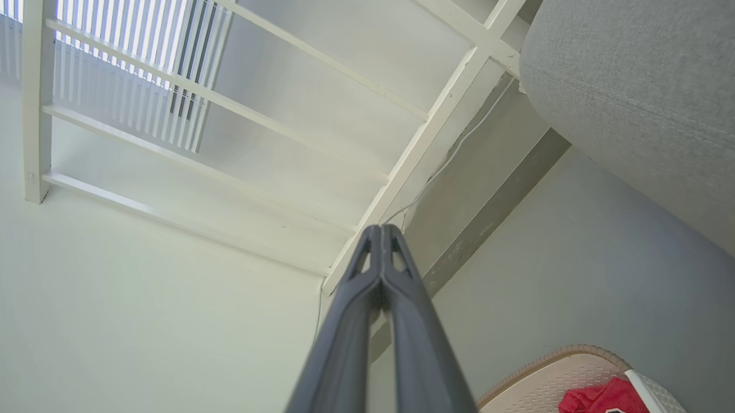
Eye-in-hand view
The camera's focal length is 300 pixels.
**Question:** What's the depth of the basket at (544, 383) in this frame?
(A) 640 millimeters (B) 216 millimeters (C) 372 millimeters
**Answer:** (C)

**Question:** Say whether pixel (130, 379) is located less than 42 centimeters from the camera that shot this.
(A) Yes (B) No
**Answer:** (B)

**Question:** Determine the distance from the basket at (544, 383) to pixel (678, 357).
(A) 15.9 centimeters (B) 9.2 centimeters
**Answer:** (A)

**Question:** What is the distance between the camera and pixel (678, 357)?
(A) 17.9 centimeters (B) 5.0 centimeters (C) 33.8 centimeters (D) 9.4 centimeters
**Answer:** (C)

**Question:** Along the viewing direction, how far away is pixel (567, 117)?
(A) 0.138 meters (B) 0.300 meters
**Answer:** (B)

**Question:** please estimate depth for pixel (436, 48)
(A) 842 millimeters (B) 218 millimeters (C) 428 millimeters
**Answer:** (A)

